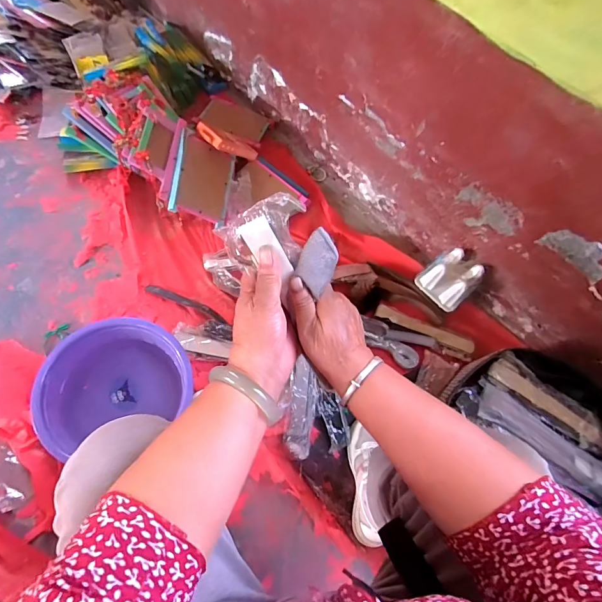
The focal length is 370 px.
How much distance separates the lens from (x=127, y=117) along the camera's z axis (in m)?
1.135

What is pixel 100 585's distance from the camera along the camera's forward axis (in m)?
0.214

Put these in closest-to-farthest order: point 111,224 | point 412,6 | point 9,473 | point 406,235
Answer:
point 9,473
point 412,6
point 111,224
point 406,235

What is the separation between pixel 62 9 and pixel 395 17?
1383 mm

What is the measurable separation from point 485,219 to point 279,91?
862 mm

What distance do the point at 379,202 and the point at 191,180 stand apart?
0.598 meters

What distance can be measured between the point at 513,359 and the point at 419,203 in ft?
1.758

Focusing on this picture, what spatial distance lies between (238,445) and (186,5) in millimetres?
1917

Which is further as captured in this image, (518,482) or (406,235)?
(406,235)

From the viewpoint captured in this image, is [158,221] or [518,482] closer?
[518,482]

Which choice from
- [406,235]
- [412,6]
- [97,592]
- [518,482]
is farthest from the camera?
[406,235]

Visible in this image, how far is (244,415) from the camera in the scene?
306mm

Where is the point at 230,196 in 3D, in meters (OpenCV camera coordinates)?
(-0.228, -0.330, 1.170)

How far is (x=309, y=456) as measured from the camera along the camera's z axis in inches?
30.84

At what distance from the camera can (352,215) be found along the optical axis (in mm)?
1344

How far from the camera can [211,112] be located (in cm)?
144.0

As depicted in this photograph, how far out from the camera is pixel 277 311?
33.8 centimetres

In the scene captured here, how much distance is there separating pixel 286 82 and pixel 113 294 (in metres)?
0.928

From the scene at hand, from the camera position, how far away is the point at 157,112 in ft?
3.644

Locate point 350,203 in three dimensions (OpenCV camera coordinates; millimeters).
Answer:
(171, -340, 1329)

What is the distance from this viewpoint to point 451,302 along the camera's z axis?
0.995m

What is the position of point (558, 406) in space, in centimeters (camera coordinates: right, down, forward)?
(48.4, 20.2, 72.0)
